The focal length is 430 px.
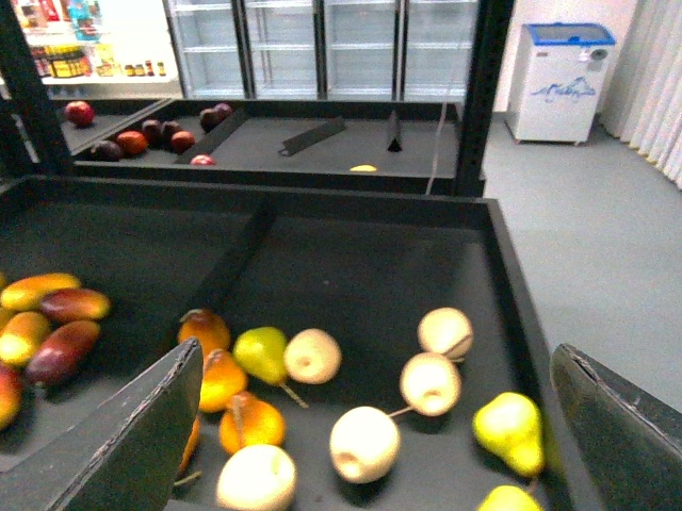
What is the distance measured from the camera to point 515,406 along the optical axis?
19.67 inches

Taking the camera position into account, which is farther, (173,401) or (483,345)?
(483,345)

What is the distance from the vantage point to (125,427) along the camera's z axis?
0.230 ft

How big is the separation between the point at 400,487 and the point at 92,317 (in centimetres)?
58.6

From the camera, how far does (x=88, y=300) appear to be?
0.753m

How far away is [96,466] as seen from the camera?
0.064 meters

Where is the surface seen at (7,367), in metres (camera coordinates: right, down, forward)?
(-0.493, 0.159, 0.622)

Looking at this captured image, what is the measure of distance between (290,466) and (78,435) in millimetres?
445

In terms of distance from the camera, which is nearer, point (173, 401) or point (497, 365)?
point (173, 401)

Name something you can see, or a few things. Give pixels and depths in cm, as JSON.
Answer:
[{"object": "yellow-orange mango", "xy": [37, 287], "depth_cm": 77.3}]

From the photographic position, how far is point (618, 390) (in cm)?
8.1

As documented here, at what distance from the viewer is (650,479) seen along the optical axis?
2.86 inches

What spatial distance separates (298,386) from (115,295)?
0.423 m

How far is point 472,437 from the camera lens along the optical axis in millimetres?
541

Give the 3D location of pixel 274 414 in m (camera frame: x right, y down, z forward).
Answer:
(-0.083, 0.192, 0.527)

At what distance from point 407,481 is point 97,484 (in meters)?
0.500

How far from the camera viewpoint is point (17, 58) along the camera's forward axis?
1.024 m

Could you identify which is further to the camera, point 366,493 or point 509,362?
point 509,362
